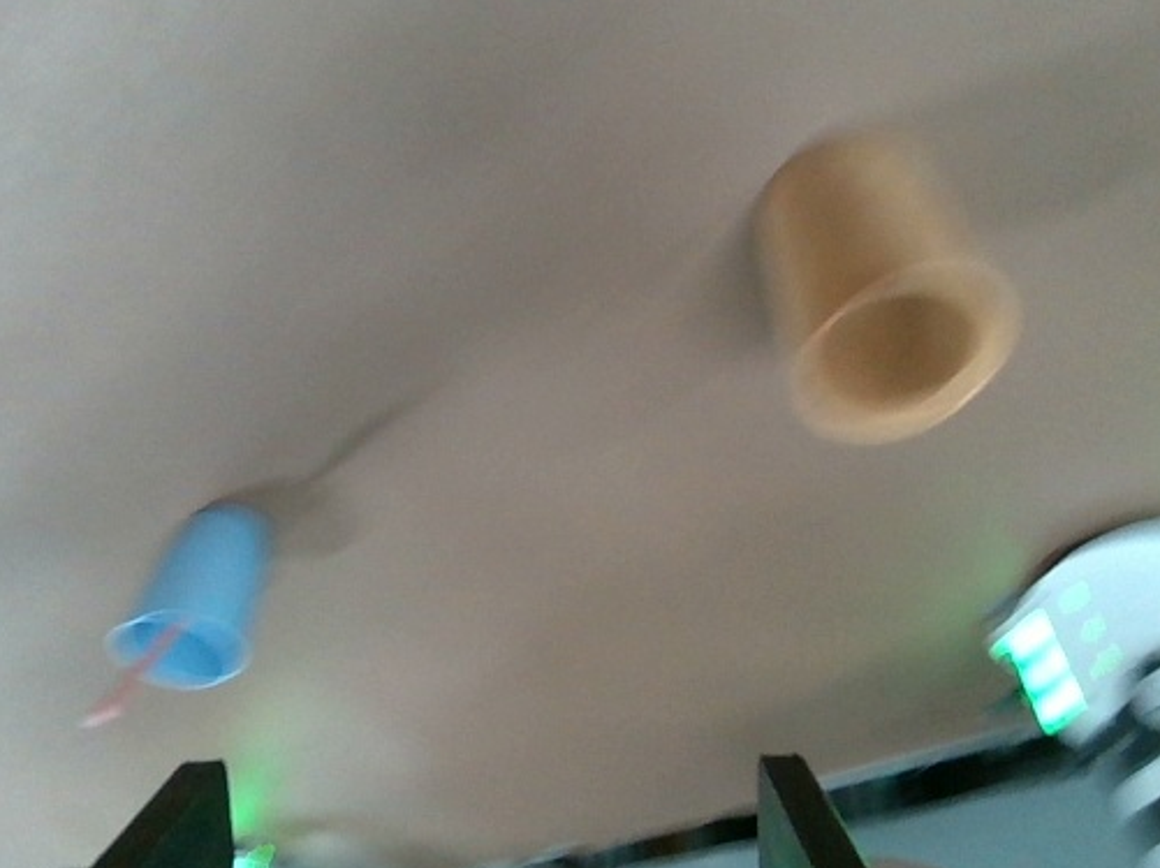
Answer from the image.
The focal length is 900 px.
<question>How much jaw opening does the blue cup @ (197, 598) require?
A. 0.072 m
B. 0.153 m</question>
<answer>A.</answer>
<question>The blue cup @ (197, 598), length end to end?
A. 0.080 m
B. 0.131 m</question>
<answer>B.</answer>
<question>For this image, determine the depth of the blue cup @ (197, 598).
A. 0.918 m
B. 1.497 m
C. 2.439 m
D. 0.564 m</question>
<answer>D.</answer>
